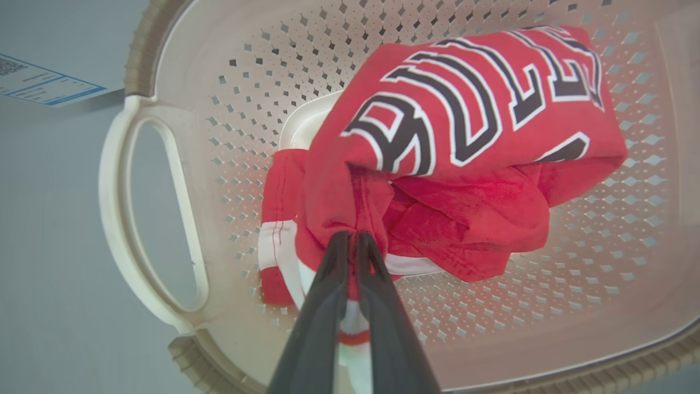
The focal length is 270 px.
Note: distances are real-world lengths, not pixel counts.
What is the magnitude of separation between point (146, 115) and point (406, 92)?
4.68 inches

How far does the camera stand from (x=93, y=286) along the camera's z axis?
278 millimetres

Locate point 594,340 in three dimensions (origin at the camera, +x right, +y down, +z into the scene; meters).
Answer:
(0.126, 0.073, 0.129)

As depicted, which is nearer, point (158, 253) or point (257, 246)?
point (257, 246)

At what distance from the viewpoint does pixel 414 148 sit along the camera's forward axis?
3.90 inches

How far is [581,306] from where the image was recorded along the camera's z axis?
6.00 inches

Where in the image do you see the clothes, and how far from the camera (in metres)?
(465, 137), 0.103 metres

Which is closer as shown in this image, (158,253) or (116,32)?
(116,32)

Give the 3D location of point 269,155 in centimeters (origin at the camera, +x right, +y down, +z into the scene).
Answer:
(-6.6, -3.4, 22.7)

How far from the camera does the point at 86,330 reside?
0.281 meters

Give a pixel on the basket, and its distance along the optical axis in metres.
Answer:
(143, 50), 0.113 metres

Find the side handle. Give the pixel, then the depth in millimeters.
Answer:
(118, 219), 106 millimeters

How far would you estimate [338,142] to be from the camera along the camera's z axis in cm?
10.2

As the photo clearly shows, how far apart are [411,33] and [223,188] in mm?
166

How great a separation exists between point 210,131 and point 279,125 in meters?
0.075

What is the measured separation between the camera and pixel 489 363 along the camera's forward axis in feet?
0.445

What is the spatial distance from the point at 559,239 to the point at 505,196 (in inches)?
3.33

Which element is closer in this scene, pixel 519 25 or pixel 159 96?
pixel 159 96

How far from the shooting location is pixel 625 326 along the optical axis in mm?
128

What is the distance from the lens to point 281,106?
222mm
